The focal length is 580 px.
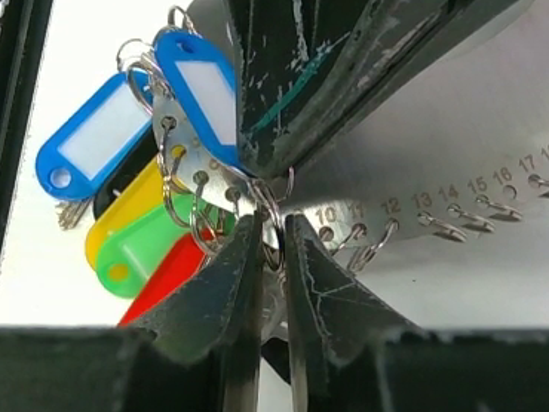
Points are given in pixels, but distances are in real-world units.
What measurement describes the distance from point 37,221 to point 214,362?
0.143m

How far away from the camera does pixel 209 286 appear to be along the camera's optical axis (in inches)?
3.81

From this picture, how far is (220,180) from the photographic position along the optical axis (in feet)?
0.513

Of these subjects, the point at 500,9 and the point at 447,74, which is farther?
the point at 447,74

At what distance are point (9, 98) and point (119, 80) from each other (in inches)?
1.40

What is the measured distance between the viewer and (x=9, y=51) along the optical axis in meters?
0.184

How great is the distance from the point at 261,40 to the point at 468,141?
0.321 feet

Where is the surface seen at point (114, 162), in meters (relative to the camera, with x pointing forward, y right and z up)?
(0.181, -0.050, 0.014)

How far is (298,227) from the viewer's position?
13.3 centimetres

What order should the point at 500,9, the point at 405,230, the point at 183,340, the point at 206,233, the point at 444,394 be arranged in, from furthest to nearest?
the point at 405,230 > the point at 206,233 > the point at 500,9 > the point at 183,340 > the point at 444,394

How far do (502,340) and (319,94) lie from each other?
3.05 inches

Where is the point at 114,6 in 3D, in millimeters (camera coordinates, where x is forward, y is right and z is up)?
(188, -53, 66)

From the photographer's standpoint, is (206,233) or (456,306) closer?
(206,233)

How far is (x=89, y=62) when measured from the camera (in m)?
0.187

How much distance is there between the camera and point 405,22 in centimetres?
8.9

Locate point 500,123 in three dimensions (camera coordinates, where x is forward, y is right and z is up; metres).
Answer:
(0.191, 0.076, 0.028)

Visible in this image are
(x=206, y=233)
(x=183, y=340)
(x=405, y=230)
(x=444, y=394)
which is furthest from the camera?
(x=405, y=230)

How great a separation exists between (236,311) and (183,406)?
0.037 m

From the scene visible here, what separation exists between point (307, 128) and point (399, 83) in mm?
20

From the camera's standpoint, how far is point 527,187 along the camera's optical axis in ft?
0.625

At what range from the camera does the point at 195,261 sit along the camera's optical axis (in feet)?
0.561

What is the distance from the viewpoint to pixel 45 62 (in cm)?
18.6

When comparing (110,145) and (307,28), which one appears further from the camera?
(110,145)
